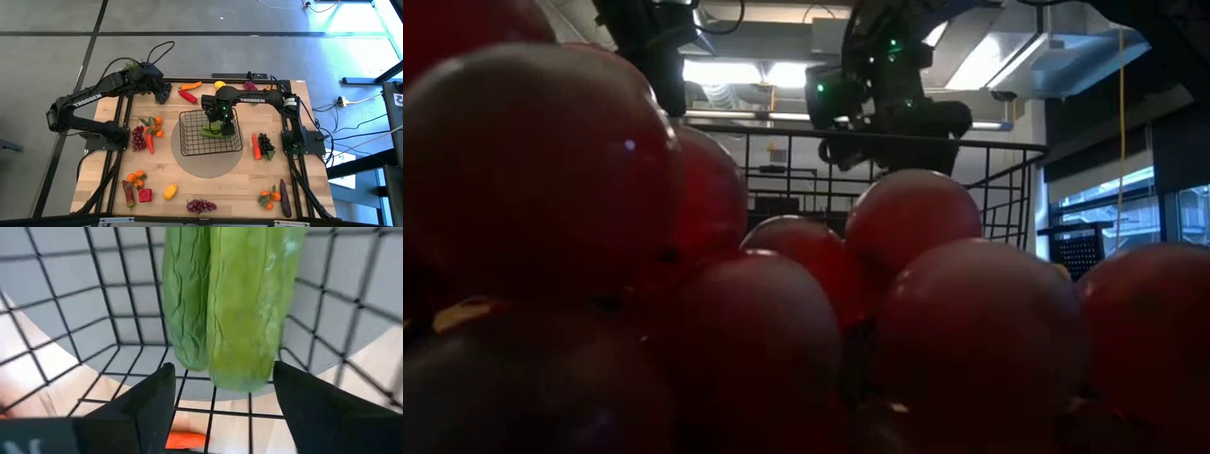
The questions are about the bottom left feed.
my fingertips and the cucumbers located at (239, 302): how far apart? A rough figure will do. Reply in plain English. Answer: Close to 4 cm.
